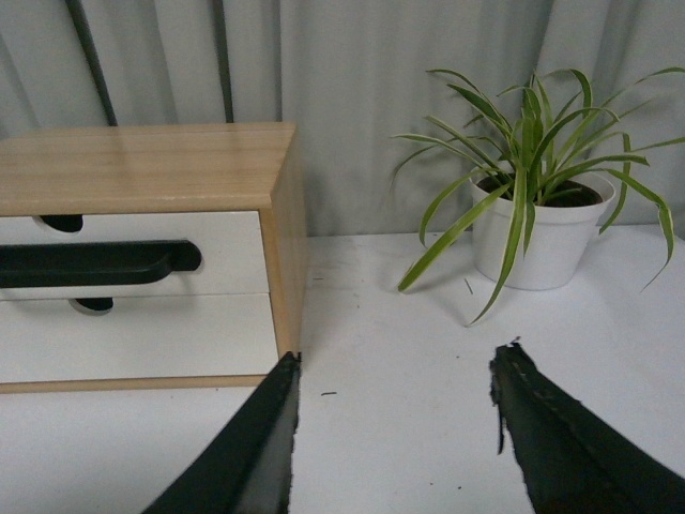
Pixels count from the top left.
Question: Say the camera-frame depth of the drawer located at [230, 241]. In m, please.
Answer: Estimated at 0.341m.

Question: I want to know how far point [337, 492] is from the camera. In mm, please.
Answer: 336mm or so.

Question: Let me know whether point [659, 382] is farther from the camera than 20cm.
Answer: yes

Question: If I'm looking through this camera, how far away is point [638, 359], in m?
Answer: Roughly 0.448m from the viewpoint.

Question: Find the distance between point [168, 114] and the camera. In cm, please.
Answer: It's roughly 57.1cm from the lens.

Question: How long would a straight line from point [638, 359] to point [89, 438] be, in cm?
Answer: Looks like 55.0cm.

